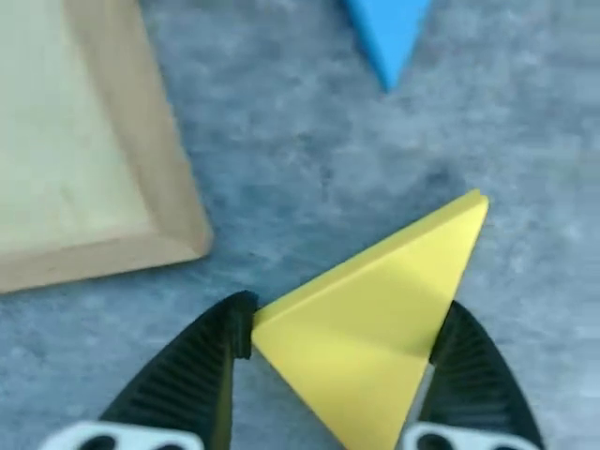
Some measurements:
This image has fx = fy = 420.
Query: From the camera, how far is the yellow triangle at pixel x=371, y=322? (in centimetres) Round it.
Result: 10 cm or so.
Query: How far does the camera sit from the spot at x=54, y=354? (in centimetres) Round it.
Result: About 12 cm from the camera.
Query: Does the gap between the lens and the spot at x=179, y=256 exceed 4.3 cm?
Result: Yes
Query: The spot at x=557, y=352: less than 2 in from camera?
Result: No
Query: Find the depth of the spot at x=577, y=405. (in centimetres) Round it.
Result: Its depth is about 13 cm.
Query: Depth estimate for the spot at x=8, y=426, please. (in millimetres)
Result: Roughly 134 mm from the viewpoint.
